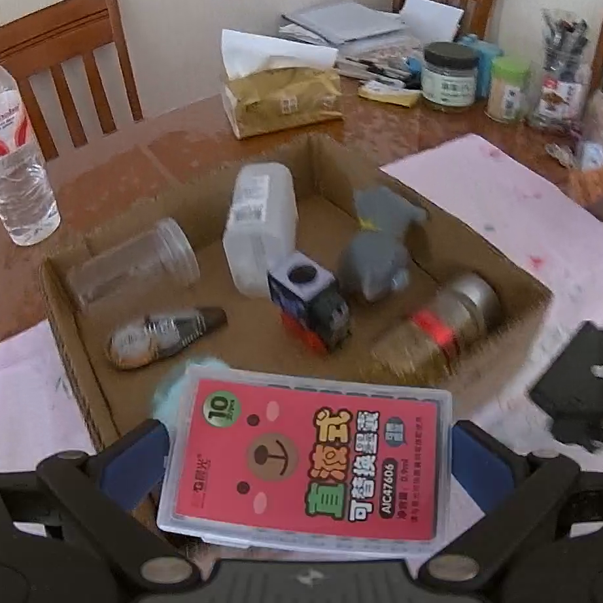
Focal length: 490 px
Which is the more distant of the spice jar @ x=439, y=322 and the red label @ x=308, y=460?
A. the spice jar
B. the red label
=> A.
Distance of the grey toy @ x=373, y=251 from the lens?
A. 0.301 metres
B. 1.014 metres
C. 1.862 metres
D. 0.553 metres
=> A.
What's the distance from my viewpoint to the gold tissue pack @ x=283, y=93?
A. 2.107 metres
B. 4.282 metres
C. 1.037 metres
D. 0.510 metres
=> D.
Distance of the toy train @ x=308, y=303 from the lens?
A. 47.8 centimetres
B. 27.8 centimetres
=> B.
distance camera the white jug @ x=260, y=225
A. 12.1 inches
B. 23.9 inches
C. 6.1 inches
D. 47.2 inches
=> A.
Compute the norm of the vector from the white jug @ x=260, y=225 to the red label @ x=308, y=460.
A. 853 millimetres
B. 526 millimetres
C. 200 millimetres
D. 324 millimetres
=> C.
